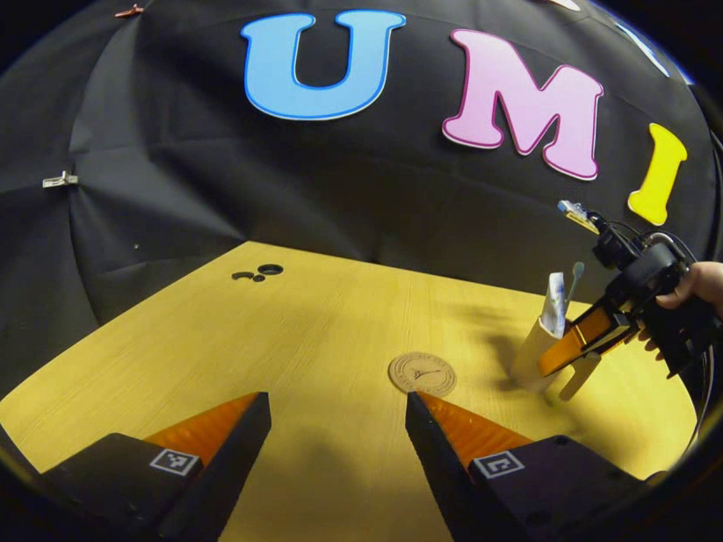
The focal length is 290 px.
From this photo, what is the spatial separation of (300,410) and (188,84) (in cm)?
73.0

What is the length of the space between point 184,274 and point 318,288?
376 mm

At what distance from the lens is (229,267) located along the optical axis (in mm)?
522

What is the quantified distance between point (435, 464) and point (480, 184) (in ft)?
1.738

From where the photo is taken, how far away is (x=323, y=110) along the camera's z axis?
0.434 meters

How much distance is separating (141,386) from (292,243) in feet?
1.542

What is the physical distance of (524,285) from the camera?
23.53 inches

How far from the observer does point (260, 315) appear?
1.305 ft

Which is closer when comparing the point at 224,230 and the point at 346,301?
the point at 346,301

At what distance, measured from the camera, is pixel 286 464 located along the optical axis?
0.188 metres

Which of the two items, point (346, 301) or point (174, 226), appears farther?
point (174, 226)

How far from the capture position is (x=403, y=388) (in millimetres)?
302

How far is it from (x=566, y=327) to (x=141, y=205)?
83.8cm

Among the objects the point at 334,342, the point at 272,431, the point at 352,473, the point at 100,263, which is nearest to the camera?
the point at 352,473

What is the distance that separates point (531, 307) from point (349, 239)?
0.442m

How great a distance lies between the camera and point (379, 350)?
1.205ft

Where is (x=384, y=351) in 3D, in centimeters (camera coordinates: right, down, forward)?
(3.2, 12.4, 36.5)

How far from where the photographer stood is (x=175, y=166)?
1.635 ft

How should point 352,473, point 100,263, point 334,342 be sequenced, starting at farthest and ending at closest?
point 100,263 > point 334,342 > point 352,473

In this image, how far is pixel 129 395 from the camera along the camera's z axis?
200 millimetres

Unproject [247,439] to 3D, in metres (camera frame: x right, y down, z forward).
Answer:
(-0.051, 0.089, 0.100)

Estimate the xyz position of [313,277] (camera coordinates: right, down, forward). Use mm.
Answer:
(-93, 13, 535)

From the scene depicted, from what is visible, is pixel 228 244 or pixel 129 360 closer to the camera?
pixel 129 360
